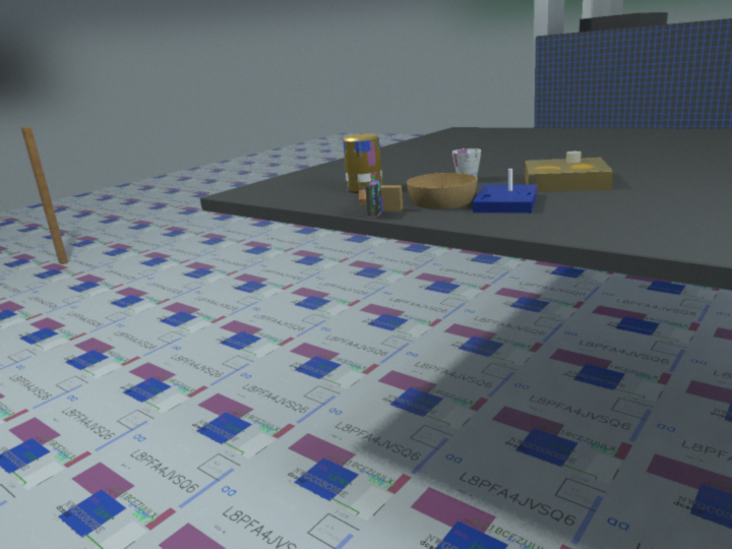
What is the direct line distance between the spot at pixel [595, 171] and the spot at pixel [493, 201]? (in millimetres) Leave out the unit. 226
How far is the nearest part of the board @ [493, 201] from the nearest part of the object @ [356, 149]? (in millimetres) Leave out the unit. 222
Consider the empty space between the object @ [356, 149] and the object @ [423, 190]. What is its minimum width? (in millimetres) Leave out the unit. 112
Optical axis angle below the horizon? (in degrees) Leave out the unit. 21
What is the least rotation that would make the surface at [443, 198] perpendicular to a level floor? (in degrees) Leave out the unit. 16
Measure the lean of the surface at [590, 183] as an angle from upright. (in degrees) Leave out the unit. 0
